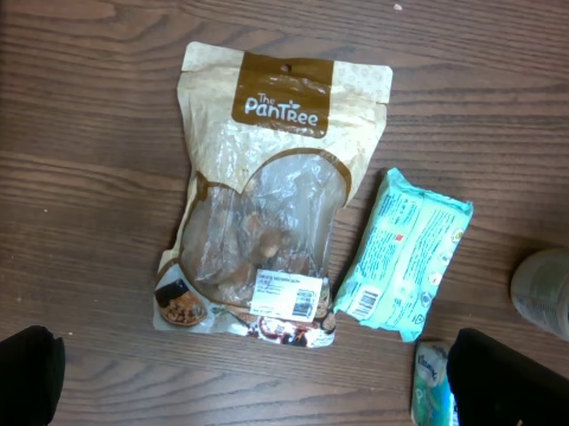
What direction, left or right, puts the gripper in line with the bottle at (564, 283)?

right

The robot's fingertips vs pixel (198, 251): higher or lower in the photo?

lower

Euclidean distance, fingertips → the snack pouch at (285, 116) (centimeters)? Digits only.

21.3

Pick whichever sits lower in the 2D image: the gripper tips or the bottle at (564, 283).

the gripper tips

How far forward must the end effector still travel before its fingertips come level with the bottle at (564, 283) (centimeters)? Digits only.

15.8

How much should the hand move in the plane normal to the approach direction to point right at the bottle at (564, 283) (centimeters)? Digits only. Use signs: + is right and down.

[23.5, 9.6]

